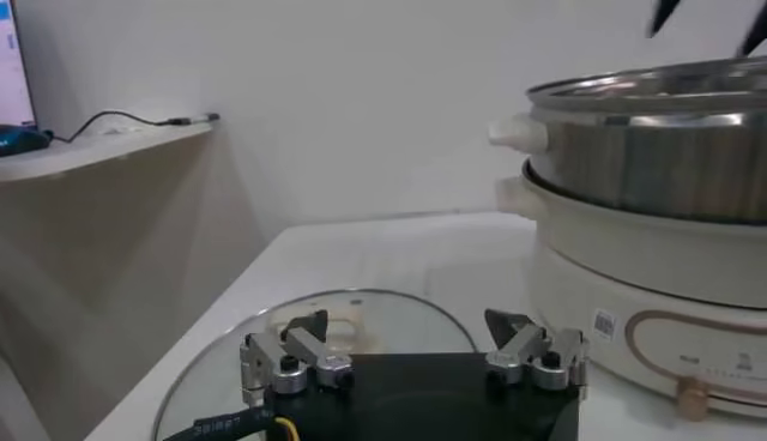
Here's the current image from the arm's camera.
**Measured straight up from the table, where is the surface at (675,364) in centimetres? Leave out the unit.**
4.2

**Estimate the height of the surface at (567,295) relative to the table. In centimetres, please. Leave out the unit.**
5.9

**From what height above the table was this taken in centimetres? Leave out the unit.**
25.4

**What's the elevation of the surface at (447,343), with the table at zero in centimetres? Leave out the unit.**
0.0

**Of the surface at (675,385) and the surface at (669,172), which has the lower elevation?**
surface at (675,385)

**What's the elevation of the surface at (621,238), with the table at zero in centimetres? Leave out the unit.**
12.6

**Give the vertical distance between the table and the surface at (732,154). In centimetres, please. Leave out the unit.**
19.0

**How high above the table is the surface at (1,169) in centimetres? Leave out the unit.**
20.7

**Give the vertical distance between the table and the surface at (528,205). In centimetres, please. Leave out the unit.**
12.9

